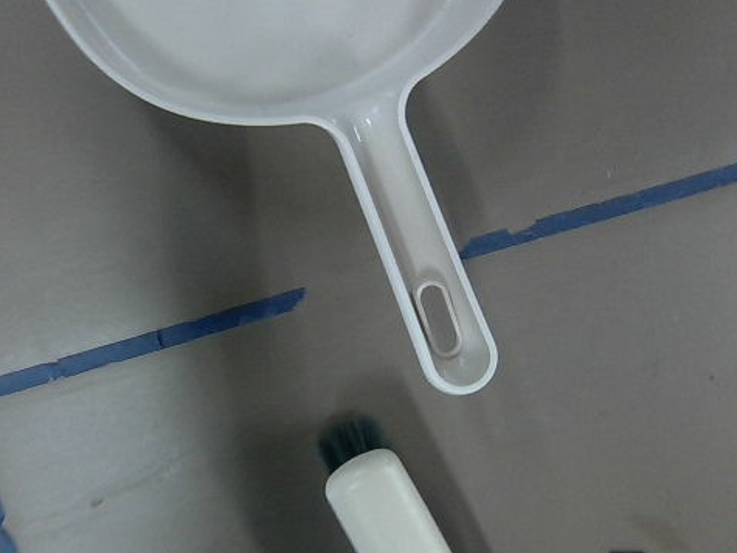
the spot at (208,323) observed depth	36.7 centimetres.
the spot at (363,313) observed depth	38.0 centimetres.
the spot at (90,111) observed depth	34.9 centimetres.
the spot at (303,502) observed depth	38.3 centimetres.
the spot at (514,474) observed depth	40.3 centimetres.
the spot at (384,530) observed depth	33.7 centimetres.
